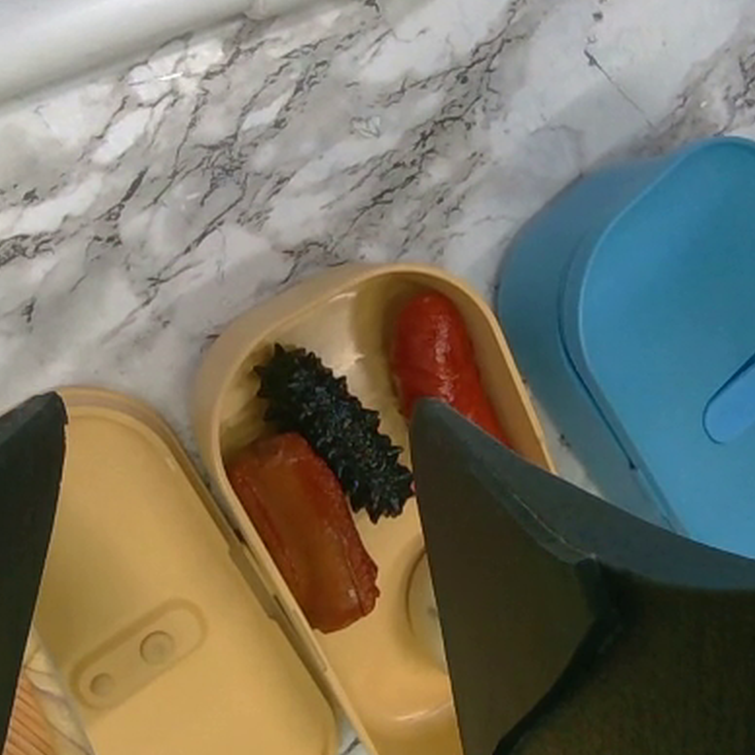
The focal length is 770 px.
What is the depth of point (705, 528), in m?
0.274
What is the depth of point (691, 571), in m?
0.067
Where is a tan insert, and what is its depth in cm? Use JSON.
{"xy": [388, 680], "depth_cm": 29.1}
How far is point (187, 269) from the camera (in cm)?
25.8
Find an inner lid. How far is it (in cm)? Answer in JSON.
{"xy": [752, 431], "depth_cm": 27.5}
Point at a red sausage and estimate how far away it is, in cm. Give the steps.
Pixel: (431, 359)
Edge pixels: (400, 391), (475, 364)
Size in pixels = sqrt((475 - 400)^2 + (391 - 364)^2) = 80 px
Real size: about 2.7 cm
Depth = focal length * real size / size in pixels = 770 * 2.7 / 80 = 26.0 cm
